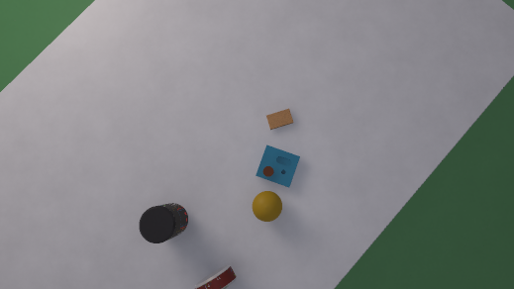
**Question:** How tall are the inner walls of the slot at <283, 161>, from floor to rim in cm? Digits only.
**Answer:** 0.8

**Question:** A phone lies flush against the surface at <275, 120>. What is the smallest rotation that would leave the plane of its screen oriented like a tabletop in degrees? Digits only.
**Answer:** 0

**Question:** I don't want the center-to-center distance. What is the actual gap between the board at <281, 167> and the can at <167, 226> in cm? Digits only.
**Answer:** 17.6

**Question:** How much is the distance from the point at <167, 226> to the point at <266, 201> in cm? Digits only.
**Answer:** 20.6

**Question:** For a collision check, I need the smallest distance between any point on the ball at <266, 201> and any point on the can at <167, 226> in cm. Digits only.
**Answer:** 14.9

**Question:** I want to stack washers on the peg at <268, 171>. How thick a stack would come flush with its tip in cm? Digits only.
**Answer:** 0.9

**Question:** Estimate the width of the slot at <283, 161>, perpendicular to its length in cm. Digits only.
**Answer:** 1.6

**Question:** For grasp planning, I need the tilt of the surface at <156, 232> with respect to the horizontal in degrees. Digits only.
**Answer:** 0

